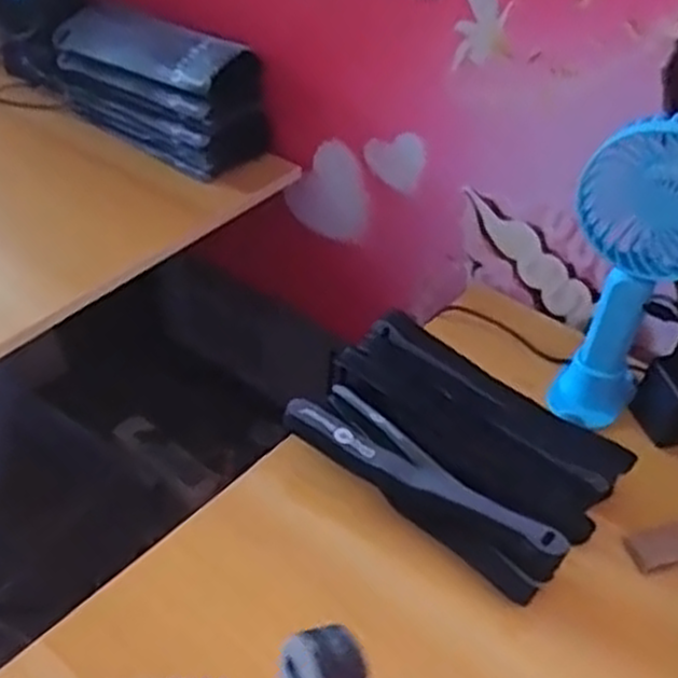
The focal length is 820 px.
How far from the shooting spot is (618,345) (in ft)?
2.031

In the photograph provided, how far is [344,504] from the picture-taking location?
569mm

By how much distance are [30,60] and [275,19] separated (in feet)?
0.958

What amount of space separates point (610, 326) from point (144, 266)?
0.382 metres

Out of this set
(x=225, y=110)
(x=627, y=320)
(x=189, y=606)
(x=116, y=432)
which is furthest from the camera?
(x=116, y=432)

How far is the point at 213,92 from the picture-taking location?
2.616ft

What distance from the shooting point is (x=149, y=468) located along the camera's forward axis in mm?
1106

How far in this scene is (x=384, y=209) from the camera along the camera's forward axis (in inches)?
32.88

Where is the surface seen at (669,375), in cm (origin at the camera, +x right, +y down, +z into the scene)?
(23.9, 2.8, 60.6)

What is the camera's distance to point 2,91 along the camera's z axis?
3.097ft

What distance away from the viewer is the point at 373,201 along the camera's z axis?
2.742ft

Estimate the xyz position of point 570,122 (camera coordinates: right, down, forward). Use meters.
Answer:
(0.181, -0.168, 0.670)

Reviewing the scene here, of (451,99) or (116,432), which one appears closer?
(451,99)

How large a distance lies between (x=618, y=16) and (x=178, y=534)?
479 millimetres

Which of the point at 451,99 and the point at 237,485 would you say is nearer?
the point at 237,485

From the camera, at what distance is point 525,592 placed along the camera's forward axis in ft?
1.645

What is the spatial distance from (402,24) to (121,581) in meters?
0.525

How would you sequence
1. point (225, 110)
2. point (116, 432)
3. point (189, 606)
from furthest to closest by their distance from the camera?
point (116, 432) → point (225, 110) → point (189, 606)

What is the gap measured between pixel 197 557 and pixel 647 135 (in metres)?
0.398

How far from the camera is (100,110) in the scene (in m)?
0.886

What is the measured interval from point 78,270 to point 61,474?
1.685 ft

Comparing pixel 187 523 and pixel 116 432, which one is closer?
pixel 187 523

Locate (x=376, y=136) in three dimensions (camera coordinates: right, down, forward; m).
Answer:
(0.035, -0.189, 0.796)
